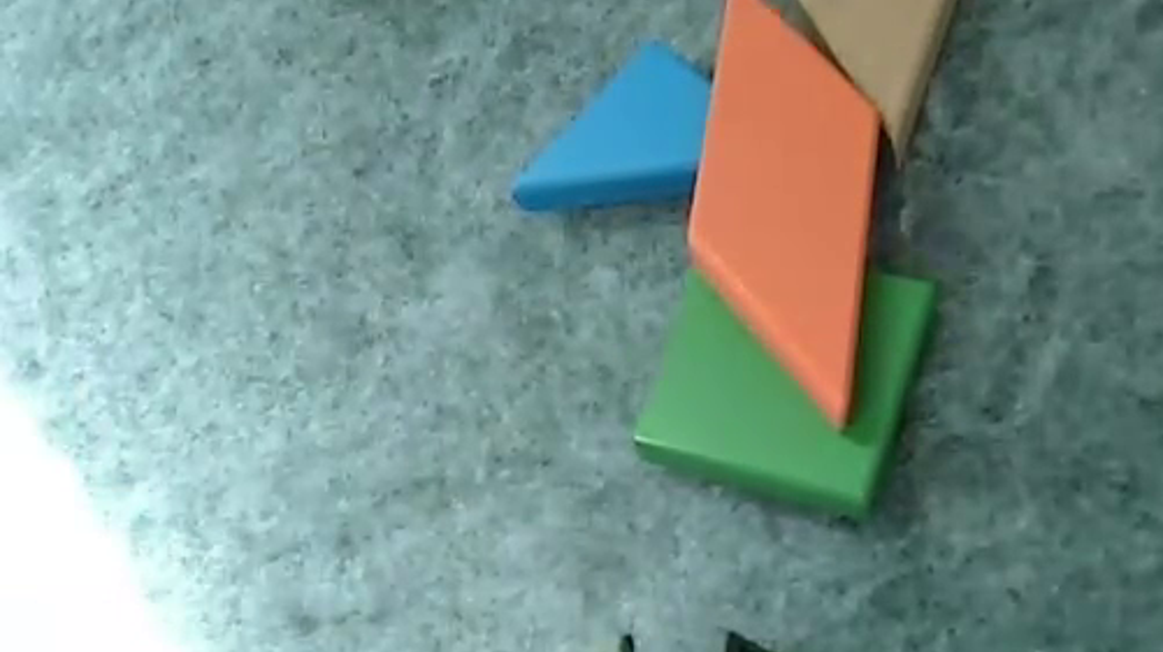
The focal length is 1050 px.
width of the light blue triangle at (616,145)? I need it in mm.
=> 18 mm
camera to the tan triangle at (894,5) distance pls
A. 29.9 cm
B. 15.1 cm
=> B
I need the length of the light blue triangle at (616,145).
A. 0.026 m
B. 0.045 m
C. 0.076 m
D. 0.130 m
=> A
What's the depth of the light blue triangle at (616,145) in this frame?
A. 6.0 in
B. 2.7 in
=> A
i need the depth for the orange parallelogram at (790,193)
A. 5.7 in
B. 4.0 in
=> A
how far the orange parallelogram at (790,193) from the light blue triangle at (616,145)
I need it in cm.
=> 2.7 cm
